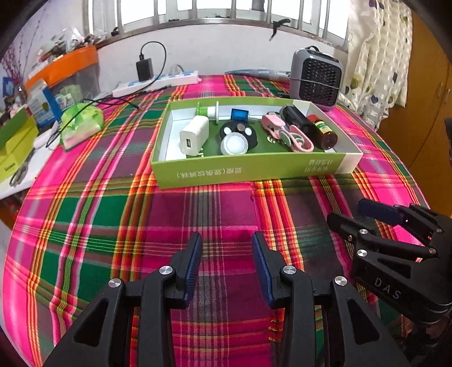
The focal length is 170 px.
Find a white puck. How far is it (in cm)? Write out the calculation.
Location: (234, 144)
Edge pixels: (220, 143), (247, 143)
Apparent size = 247 - 220 = 27 px
True size ≈ 2.9 cm
Distance from the camera = focal length × true size / apparent size = 170 × 2.9 / 27 = 18.3 cm
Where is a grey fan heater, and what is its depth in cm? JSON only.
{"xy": [316, 79], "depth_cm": 25.5}
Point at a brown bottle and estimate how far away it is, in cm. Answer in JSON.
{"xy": [323, 131], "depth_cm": 19.6}
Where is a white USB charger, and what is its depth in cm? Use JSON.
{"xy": [193, 135], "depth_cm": 17.0}
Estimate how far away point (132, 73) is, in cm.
47.3
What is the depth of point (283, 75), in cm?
40.9
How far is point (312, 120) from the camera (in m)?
0.217
